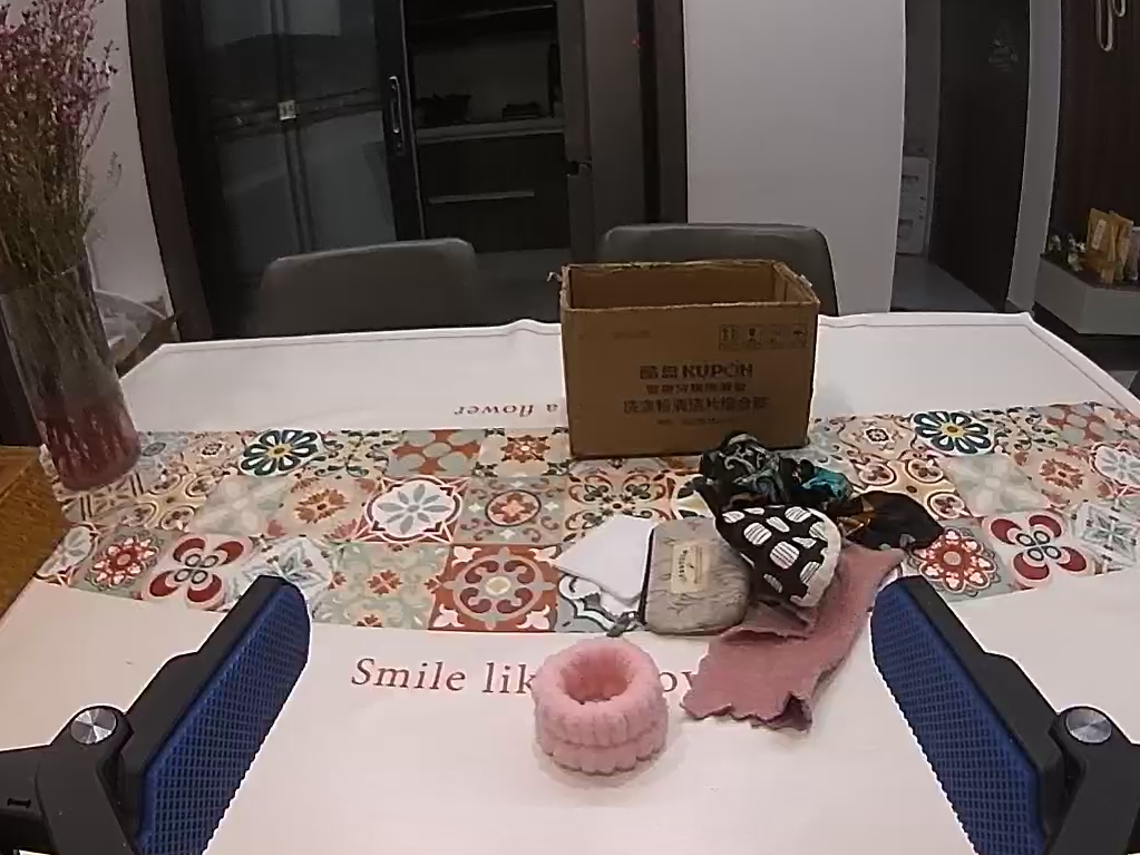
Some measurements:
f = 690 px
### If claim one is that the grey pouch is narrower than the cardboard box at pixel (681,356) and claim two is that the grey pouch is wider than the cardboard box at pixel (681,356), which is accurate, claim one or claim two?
claim one

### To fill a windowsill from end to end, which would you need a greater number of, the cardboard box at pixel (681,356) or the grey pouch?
the grey pouch

